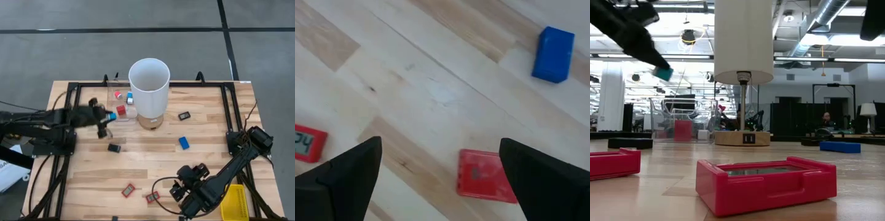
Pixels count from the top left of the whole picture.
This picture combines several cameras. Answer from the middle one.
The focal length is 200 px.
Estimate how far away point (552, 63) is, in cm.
22.9
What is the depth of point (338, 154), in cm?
22.0
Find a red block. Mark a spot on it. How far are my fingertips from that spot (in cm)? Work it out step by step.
Where the fingertips would meet: at (442, 145), depth ≈ 10.9 cm
Red block: at (485, 175), depth ≈ 19.1 cm
Ahead = object depth - fingertip depth = 19.1 - 10.9 = 8.2 cm
Right of the fingertips ≈ 4.9 cm
Down from the fingertips ≈ 4.3 cm
Distance = √(ahead² + right² + down²) = √(8.2² + 4.9² + 4.3²) = 10.5 cm
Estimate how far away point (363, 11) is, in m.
0.260
